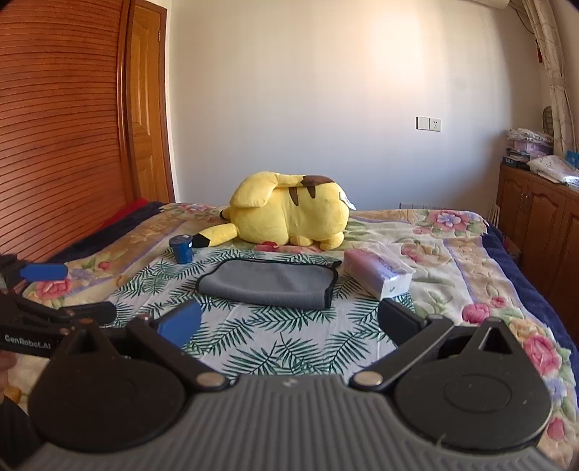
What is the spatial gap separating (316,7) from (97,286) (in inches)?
78.13

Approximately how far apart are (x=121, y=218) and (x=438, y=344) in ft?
3.688

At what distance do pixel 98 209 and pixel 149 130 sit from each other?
112.8cm

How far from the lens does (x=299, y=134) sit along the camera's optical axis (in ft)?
5.639

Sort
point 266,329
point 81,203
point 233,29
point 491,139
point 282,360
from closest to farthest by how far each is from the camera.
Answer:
point 282,360 < point 266,329 < point 81,203 < point 491,139 < point 233,29

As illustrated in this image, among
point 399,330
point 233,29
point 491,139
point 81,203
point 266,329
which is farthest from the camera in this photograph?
point 233,29

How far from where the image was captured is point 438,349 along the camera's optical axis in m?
0.071

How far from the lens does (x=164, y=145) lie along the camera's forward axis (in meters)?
1.869

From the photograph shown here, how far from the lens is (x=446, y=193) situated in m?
1.607

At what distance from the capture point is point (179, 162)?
2.006m

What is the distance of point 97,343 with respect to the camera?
6.2 cm

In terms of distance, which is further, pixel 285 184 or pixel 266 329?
pixel 285 184

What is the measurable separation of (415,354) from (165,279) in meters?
0.664

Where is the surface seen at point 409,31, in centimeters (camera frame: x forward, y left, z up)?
(124.8, -78.3, 136.4)

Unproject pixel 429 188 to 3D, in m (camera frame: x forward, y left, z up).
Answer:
(1.631, -0.937, 0.334)

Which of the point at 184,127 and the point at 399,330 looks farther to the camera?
the point at 184,127

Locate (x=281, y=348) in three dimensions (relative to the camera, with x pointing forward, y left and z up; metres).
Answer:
(0.419, 0.016, -0.183)

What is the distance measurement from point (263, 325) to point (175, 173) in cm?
194.0

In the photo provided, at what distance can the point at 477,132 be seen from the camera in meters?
1.380

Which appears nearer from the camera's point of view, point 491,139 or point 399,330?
point 399,330

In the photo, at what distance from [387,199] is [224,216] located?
1171 mm

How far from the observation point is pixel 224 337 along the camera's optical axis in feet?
1.447

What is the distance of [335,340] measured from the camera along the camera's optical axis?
435mm
